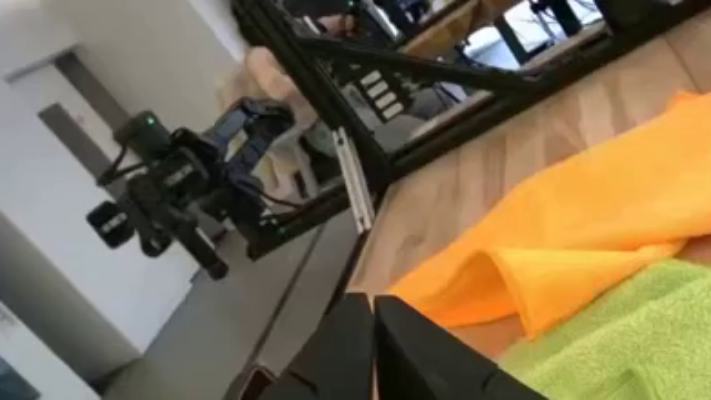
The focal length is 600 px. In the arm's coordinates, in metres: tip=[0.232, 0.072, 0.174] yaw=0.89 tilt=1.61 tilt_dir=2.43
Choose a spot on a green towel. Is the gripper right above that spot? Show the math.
Green towel: pixel (695, 355)
Going straight down, the gripper lands: below the picture
Offset right in the picture ≈ 0.077 m
Offset up in the picture ≈ 0.158 m
Picture right, in the arm's axes = (cos(yaw), sin(yaw)) = (cos(0.89), sin(0.89)) = (0.629, 0.777)
Picture up, in the arm's axes = (-sin(yaw), cos(yaw)) = (-0.777, 0.629)
Move = offset right × picture right + offset up × picture up = 0.077 × (0.629, 0.777) + 0.158 × (-0.777, 0.629) = (-0.074, 0.159) m
Target = tip + move = (0.232, 0.072) + (-0.074, 0.159) = (0.158, 0.231) m
Length of the move = √((-0.074)² + 0.159²) = 0.175 m
Lined up (within 0.02 m)? 0.175 ≥ 0.02, so no
